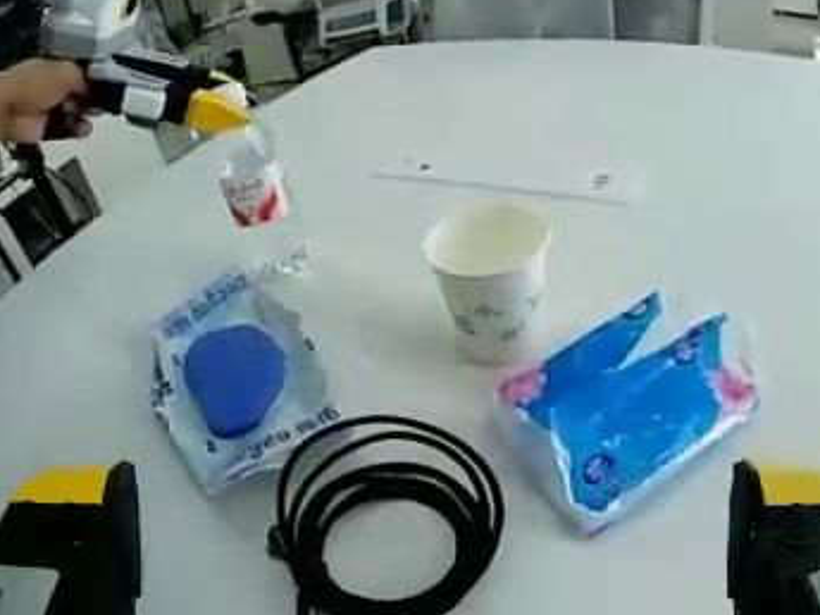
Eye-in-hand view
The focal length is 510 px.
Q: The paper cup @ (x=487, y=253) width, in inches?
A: 2.4
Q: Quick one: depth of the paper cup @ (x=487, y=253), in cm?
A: 31.2
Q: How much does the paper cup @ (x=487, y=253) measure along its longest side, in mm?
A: 102
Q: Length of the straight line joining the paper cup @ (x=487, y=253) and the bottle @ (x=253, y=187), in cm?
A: 19.8
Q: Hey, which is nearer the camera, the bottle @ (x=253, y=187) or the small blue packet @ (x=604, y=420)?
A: small blue packet
